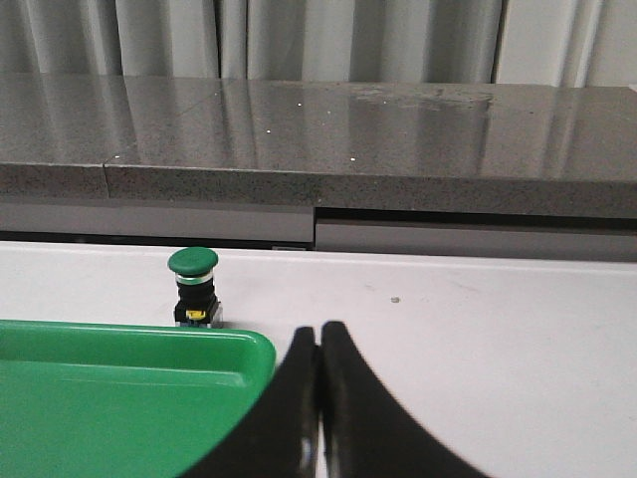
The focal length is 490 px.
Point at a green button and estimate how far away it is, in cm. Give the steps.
Location: (191, 261)
Endpoints: (168, 261), (217, 261)
Size in pixels = 217 - 168 = 49 px
True size ≈ 3.7 cm
Distance = focal length × true size / size in pixels = 490 × 3.7 / 49 = 37.0 cm
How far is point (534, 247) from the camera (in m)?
0.545
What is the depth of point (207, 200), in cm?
53.1
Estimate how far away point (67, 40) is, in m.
0.998
